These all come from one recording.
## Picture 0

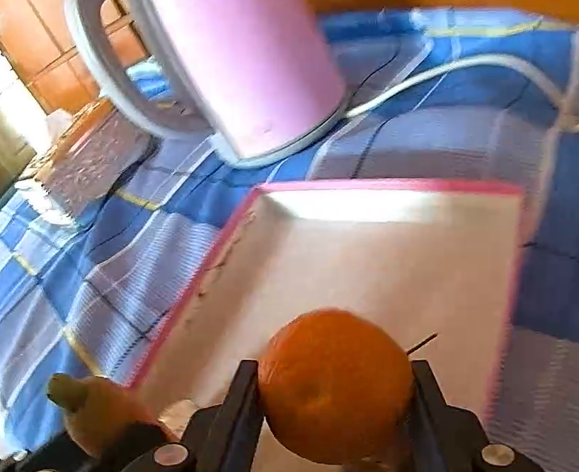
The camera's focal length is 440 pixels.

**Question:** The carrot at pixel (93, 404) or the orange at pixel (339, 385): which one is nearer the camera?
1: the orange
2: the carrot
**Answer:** 1

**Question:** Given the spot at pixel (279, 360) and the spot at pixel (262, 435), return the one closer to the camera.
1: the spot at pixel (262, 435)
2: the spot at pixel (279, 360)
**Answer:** 2

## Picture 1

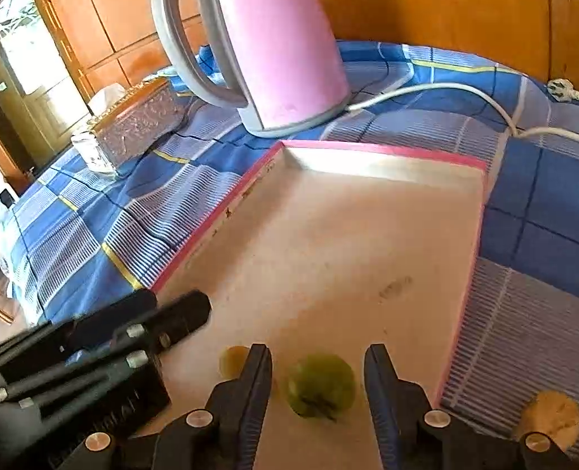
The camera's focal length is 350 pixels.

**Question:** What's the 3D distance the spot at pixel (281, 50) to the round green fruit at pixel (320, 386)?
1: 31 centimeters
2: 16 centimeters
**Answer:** 1

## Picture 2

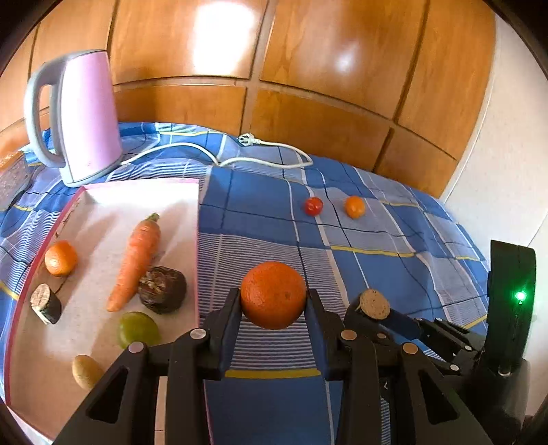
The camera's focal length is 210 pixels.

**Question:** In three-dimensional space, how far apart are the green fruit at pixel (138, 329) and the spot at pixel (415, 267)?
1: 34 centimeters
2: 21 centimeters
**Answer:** 1

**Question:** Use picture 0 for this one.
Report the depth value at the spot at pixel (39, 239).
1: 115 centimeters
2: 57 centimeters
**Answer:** 2

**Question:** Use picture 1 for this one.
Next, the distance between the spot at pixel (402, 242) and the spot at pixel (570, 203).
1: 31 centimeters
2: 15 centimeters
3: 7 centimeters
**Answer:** 2

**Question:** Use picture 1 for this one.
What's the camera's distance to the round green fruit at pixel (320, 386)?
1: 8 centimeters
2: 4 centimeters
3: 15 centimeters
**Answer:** 3

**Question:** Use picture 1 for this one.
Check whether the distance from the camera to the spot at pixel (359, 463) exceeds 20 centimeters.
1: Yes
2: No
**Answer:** 2

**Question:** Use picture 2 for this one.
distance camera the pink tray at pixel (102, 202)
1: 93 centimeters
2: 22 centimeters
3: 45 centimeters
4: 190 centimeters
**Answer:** 2

